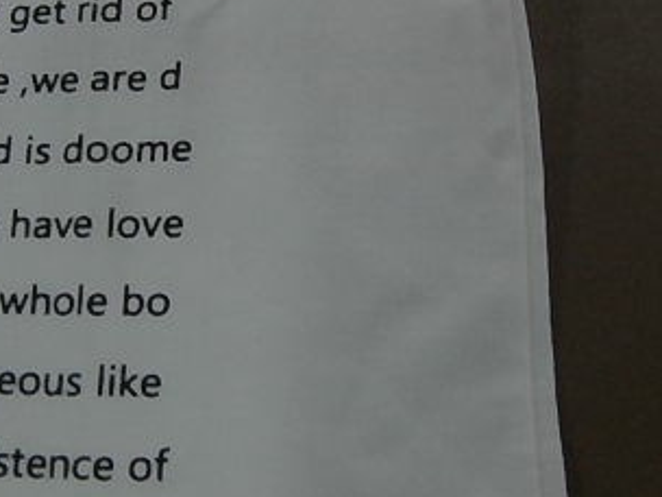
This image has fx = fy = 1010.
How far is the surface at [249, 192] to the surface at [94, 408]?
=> around 74 mm
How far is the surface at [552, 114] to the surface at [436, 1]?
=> around 47 mm
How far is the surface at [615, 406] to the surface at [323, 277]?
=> around 84 mm
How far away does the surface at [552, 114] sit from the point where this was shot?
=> around 282 mm
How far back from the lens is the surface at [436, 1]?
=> around 290 mm
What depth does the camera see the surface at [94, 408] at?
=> around 285 mm
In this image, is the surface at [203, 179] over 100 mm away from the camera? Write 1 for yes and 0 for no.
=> 1
